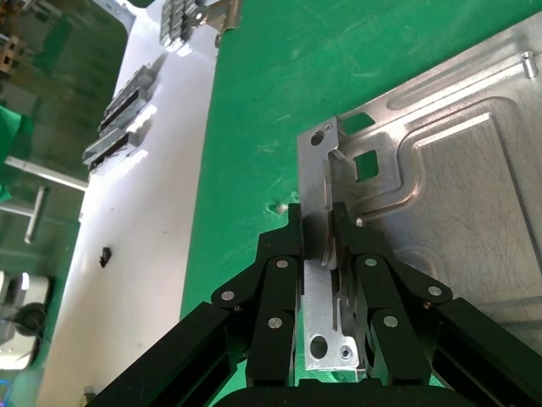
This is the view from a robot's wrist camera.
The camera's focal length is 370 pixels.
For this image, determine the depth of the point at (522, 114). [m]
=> 0.147 m
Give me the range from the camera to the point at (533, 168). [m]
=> 0.139 m
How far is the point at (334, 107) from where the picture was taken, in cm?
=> 22.9 cm
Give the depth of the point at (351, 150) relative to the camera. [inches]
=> 7.6 in
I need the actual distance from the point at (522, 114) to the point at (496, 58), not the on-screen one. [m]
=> 0.031 m
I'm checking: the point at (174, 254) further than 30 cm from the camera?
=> yes
